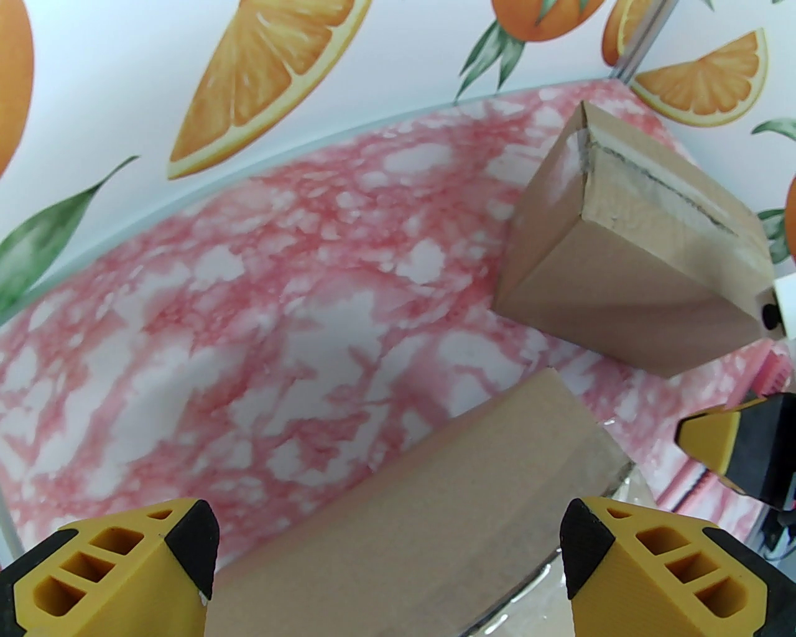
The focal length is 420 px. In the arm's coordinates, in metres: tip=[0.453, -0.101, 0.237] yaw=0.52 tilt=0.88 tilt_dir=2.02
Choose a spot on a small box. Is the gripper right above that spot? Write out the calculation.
Small box: at (634, 259)
Going straight down, the gripper lands at: (342, 497)
Gap right in the picture ≈ 0.183 m
Gap up in the picture ≈ 0.133 m
Picture right, in the arm's axes = (cos(yaw), sin(yaw)) = (cos(0.52), sin(0.52)) = (0.868, 0.497)
Picture up, in the arm's axes = (-sin(yaw), cos(yaw)) = (-0.497, 0.868)
Move = gap right * picture right + gap up * picture up = 0.183 * (0.868, 0.497) + 0.133 * (-0.497, 0.868) = (0.093, 0.206) m
Target = tip + move = (0.453, -0.101) + (0.093, 0.206) = (0.546, 0.105) m
Length of the move = sqrt(0.093^2 + 0.206^2) = 0.226 m
Lined up (within 0.02 m)? 0.226 >= 0.02, so no
